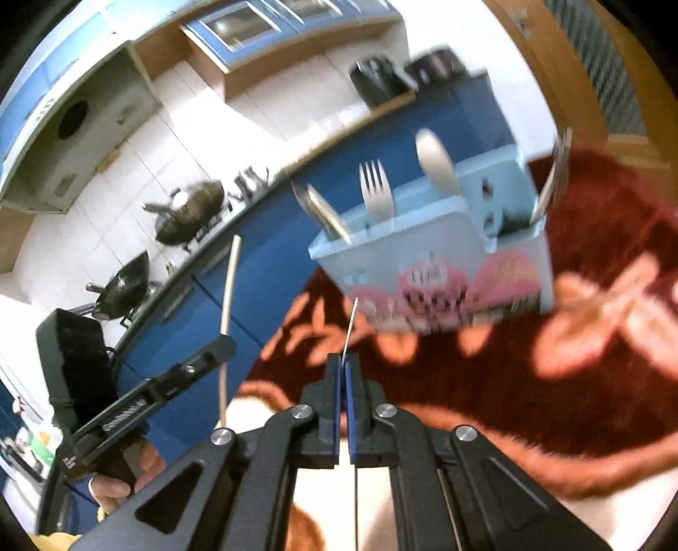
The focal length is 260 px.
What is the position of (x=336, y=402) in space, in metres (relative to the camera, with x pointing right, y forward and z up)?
(-0.001, 0.088, -0.039)

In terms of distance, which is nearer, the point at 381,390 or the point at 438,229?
the point at 381,390

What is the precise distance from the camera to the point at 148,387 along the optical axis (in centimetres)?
11.5

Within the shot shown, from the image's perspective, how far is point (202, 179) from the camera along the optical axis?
0.987m

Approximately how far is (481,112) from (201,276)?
136.8 cm

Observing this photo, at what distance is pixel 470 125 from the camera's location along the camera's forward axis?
87.9 centimetres

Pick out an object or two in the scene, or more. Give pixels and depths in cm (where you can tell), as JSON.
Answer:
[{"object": "blanket", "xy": [551, 382], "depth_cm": 11.5}, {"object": "metal fork", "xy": [350, 324]}, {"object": "box", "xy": [437, 258], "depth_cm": 16.9}]

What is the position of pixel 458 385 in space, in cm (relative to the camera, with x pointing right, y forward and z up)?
(8.4, 16.2, -6.4)

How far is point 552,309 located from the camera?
0.154 m

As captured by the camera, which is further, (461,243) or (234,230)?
(234,230)

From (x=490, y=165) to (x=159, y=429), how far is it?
1.063m

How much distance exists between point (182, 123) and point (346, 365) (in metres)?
1.351

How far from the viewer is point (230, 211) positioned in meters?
0.874

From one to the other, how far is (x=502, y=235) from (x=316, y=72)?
146.9 centimetres

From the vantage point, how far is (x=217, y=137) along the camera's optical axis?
957 mm

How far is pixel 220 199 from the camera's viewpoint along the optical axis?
80.7 cm

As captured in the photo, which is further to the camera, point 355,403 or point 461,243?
point 461,243

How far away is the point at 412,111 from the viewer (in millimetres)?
760
